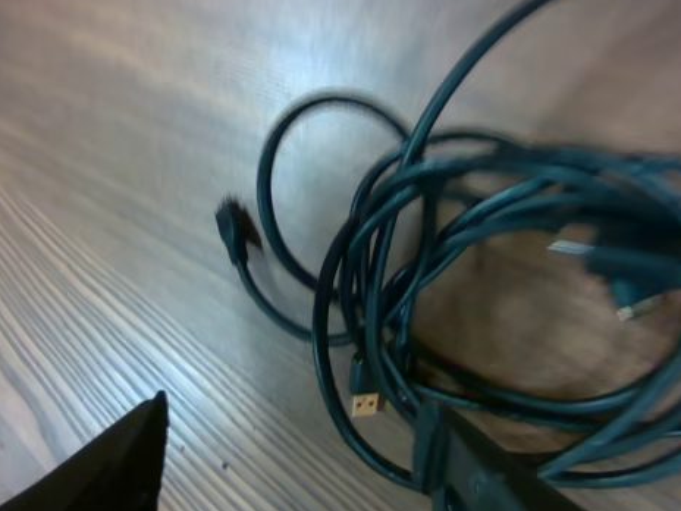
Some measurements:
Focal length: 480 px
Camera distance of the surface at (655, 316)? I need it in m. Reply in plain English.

From where the picture was taken, the surface at (655, 316) is about 0.187 m away.

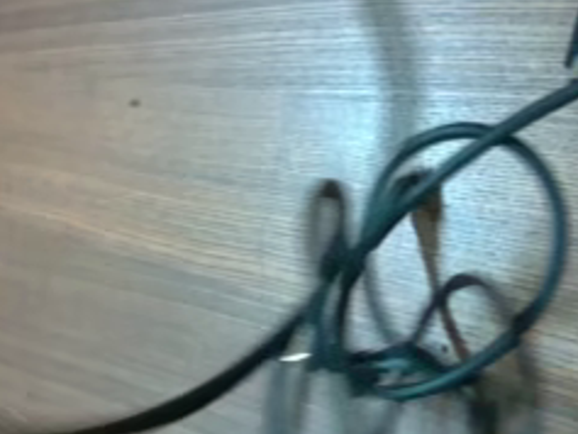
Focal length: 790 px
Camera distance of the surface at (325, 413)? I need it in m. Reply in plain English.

From where the picture was taken, the surface at (325, 413) is about 0.368 m away.

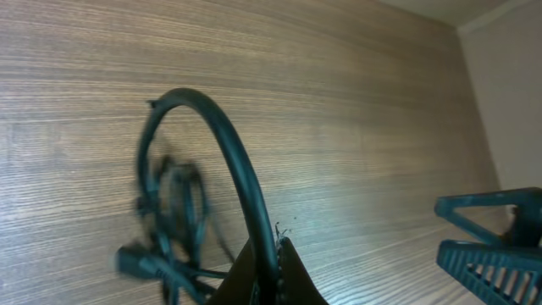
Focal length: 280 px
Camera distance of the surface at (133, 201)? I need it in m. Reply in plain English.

From where the picture was taken, the surface at (133, 201) is about 0.302 m away.

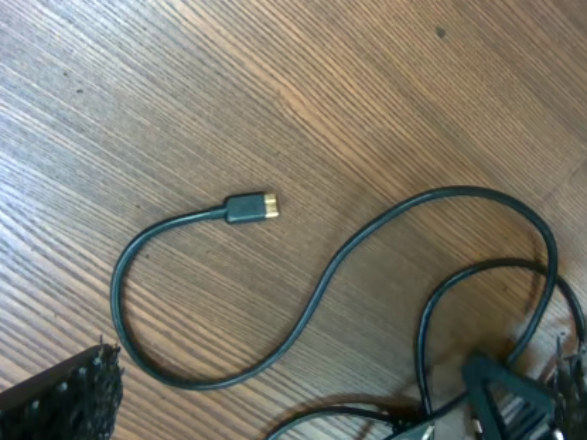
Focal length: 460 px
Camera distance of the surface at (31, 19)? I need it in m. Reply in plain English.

From where the picture was taken, the surface at (31, 19) is about 0.218 m away.

